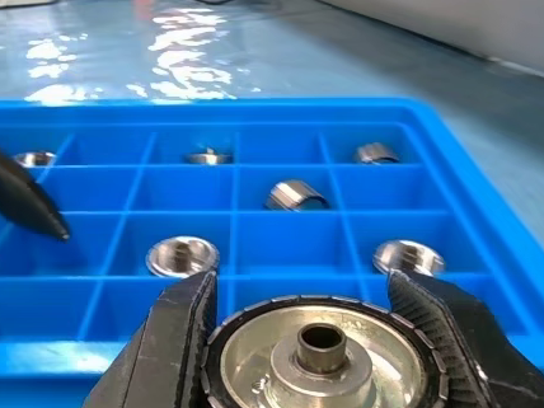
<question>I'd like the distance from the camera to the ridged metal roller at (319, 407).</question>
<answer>6.3 cm</answer>
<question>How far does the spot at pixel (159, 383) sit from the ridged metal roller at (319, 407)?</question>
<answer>2.1 cm</answer>
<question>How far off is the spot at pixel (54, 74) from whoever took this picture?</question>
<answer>55.2 cm</answer>
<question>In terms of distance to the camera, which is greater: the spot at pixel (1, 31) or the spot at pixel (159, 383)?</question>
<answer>the spot at pixel (1, 31)</answer>
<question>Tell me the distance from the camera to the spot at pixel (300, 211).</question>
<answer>24.8 cm</answer>
